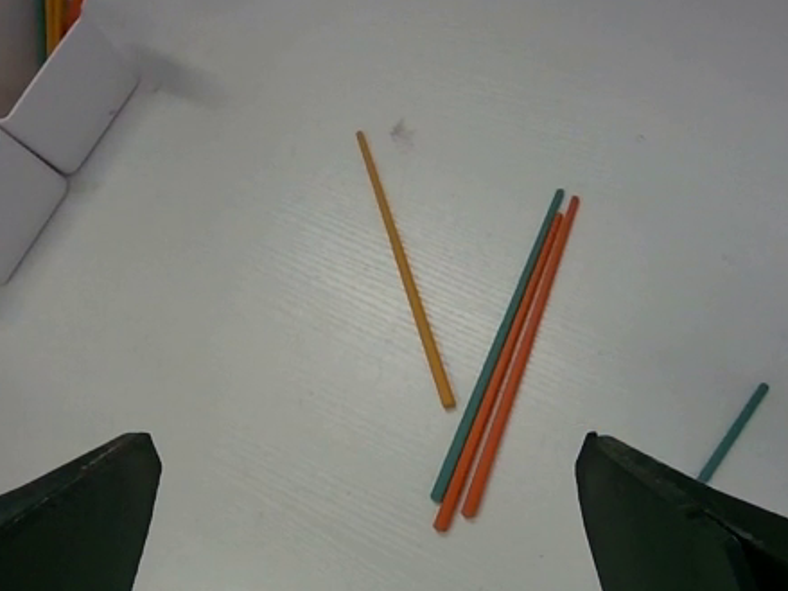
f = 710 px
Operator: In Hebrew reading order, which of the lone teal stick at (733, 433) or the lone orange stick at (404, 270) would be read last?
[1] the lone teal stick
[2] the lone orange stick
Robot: 2
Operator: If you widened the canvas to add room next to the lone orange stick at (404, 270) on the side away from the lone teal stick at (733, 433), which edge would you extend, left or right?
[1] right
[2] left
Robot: 2
